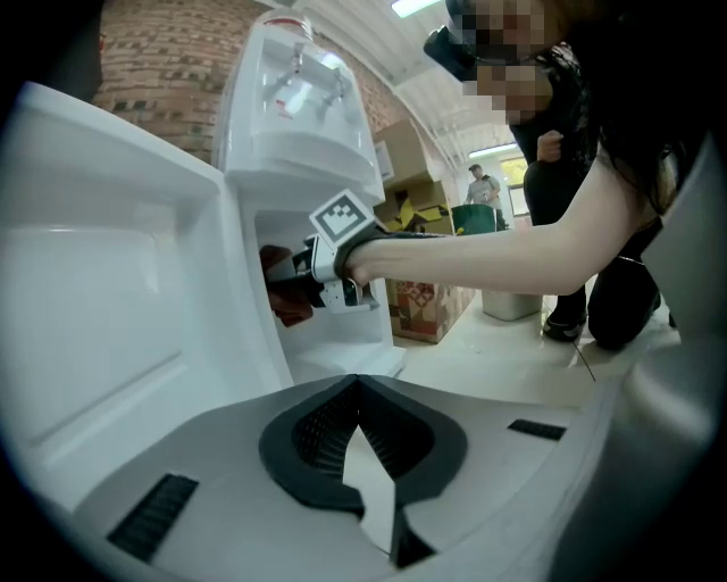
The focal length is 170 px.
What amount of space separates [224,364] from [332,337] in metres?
0.351

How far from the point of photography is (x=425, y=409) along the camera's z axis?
63 millimetres

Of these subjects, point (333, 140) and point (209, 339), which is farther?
point (333, 140)

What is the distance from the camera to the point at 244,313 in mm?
169

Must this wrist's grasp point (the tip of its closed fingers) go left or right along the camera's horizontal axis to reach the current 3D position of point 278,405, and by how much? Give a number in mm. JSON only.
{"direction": "left", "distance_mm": 47}

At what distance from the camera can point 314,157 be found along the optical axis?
19.6 centimetres

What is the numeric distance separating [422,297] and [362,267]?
298mm

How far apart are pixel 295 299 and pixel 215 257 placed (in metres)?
0.125

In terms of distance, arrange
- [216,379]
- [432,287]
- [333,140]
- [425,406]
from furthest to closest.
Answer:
1. [432,287]
2. [333,140]
3. [216,379]
4. [425,406]

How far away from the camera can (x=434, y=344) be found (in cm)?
45.4

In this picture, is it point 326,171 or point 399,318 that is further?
point 399,318

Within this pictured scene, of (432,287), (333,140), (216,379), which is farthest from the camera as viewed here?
(432,287)

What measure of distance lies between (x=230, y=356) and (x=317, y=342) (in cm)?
32.1

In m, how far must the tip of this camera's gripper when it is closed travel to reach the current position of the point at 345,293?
0.121

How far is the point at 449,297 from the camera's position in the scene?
0.510 metres

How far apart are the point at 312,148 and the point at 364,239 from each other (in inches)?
5.87

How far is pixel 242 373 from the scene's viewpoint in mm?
164

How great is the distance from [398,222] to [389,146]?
0.294m

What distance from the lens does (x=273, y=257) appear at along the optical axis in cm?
26.0

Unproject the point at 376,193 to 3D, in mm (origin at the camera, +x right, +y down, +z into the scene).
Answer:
(29, -197, 321)

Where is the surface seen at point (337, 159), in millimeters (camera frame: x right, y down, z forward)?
(-37, -198, 221)

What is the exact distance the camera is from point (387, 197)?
2.013 feet

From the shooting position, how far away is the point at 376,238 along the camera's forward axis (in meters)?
0.215

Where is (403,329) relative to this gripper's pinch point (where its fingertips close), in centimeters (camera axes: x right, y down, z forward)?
(12.0, 6.5, 40.4)

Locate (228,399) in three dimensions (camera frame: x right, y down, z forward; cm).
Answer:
(-15.2, 12.4, 14.7)

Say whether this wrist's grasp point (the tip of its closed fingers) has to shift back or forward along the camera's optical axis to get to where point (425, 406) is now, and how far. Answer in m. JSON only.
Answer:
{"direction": "back", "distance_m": 0.044}

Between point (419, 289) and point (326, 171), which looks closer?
point (326, 171)
